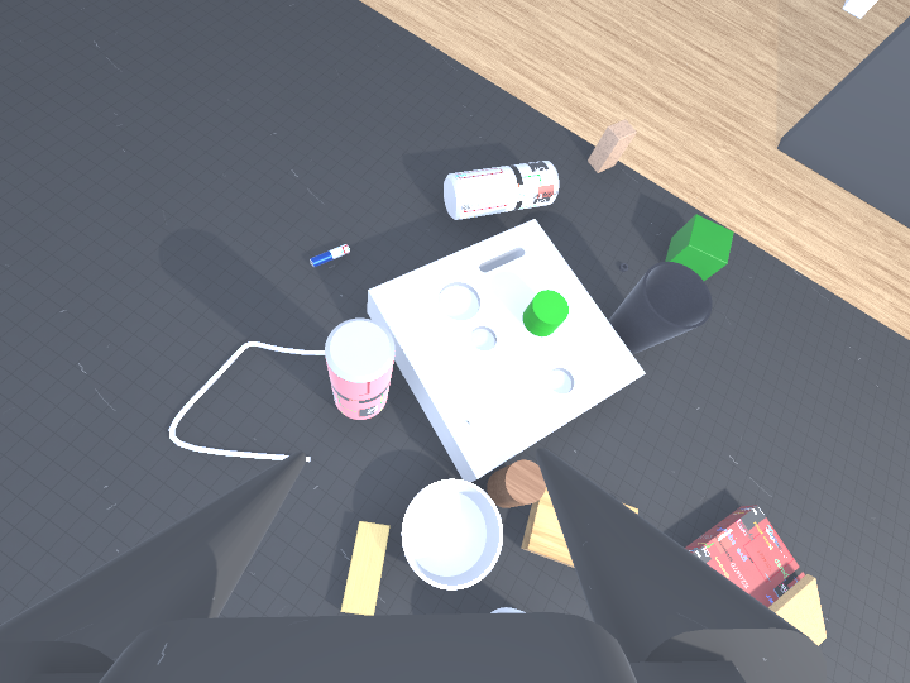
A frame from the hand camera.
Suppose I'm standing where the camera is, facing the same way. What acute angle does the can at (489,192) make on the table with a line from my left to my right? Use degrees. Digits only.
18
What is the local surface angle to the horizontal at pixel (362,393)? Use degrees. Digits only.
90
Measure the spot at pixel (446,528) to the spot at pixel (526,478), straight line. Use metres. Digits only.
0.092
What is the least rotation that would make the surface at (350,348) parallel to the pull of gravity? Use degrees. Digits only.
90
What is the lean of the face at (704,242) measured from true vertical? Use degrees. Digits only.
90
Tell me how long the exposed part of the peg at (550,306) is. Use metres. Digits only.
0.031
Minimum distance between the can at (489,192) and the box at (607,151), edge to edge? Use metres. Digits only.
0.091
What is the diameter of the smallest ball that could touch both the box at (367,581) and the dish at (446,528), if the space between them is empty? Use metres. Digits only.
0.013
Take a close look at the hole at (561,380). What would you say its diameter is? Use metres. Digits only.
0.027
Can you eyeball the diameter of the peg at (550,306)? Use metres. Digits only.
0.037
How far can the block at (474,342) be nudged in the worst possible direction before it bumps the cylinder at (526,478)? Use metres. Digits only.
0.004
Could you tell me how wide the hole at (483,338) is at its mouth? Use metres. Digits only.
0.026
